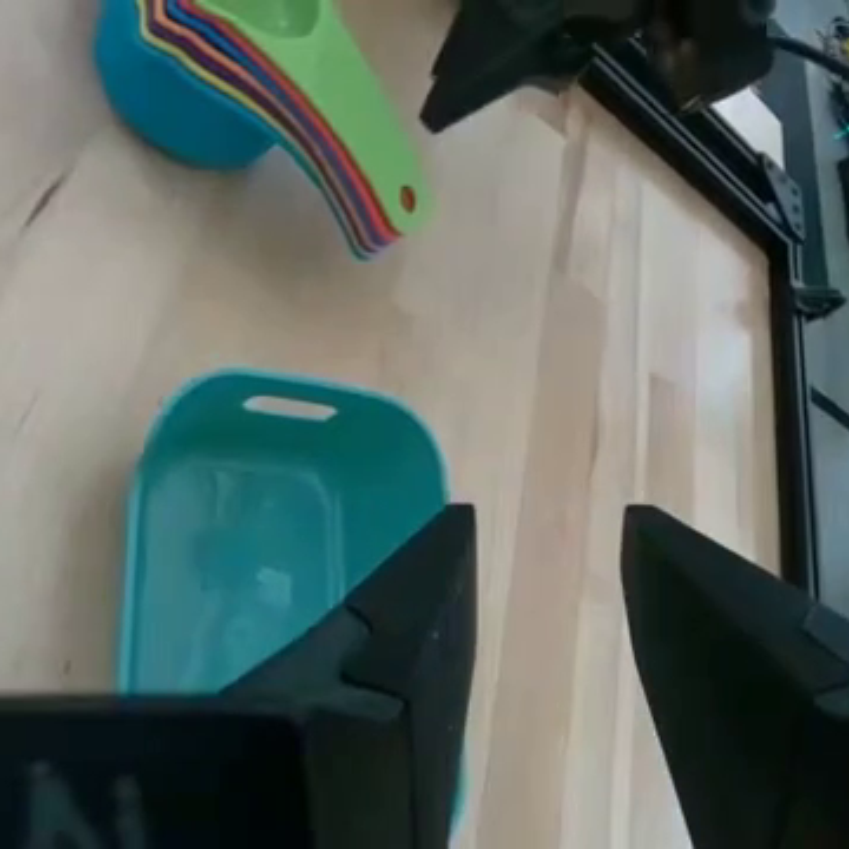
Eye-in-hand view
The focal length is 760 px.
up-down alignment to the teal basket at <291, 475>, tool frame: down: 7.0 cm
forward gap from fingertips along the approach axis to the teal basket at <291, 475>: 17.8 cm
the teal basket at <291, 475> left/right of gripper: left
